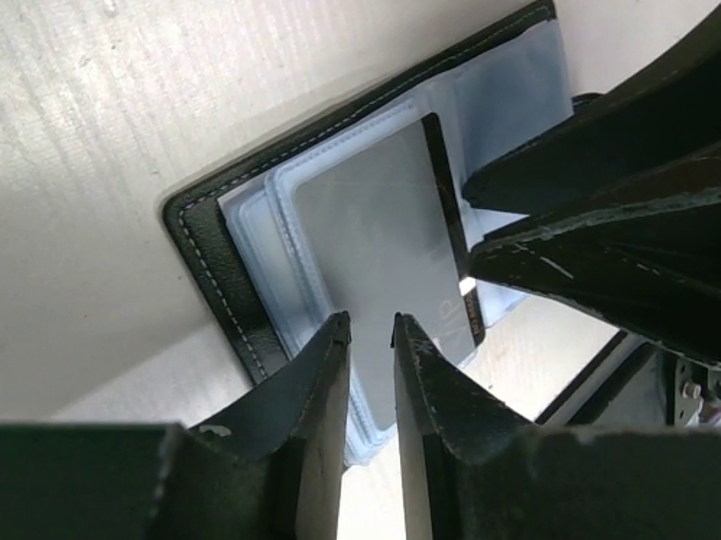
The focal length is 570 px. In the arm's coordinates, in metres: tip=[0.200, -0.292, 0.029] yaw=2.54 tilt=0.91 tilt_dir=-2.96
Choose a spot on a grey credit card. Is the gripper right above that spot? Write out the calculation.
Grey credit card: pixel (370, 230)
Spot straight below the gripper: (325, 305)
Offset right in the picture: about 0.019 m
Offset up in the picture: about 0.019 m
Picture right, in the arm's axes = (cos(yaw), sin(yaw)) = (cos(2.54), sin(2.54)) = (-0.824, 0.566)
Picture up, in the arm's axes = (-sin(yaw), cos(yaw)) = (-0.566, -0.824)
Move = offset right * picture right + offset up * picture up = 0.019 * (-0.824, 0.566) + 0.019 * (-0.566, -0.824) = (-0.026, -0.005) m
New position = tip + move = (0.200, -0.292) + (-0.026, -0.005) = (0.174, -0.297) m
Distance to move = sqrt((-0.026)^2 + (-0.005)^2) = 0.026 m
Lined up (within 0.02 m)? 0.026 >= 0.02, so no
